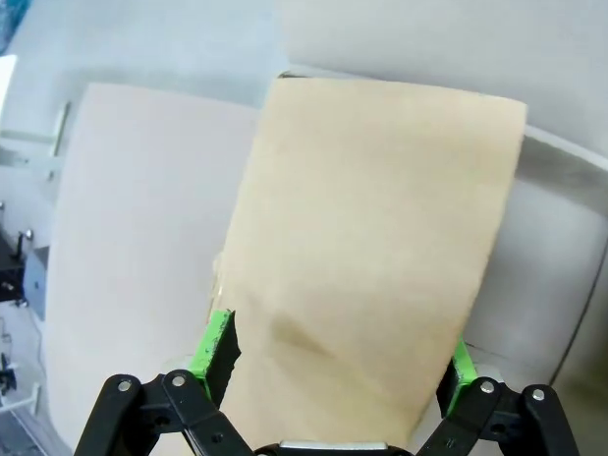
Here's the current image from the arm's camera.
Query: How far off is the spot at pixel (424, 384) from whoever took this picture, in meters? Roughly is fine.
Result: approx. 0.11 m
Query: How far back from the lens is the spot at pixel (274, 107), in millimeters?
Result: approx. 165 mm
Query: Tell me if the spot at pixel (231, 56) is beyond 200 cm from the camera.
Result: nope
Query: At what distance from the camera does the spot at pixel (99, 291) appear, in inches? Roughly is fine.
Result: approx. 15 in
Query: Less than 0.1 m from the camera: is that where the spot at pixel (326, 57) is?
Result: nope
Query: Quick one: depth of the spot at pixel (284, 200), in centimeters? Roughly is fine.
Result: approx. 16 cm
